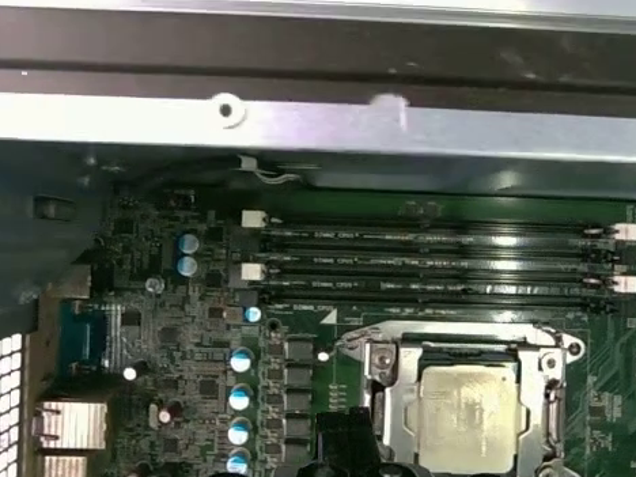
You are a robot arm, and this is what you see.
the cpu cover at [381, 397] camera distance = 22.0 cm.
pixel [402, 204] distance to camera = 22.4 cm.
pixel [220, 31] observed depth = 7.4 cm.
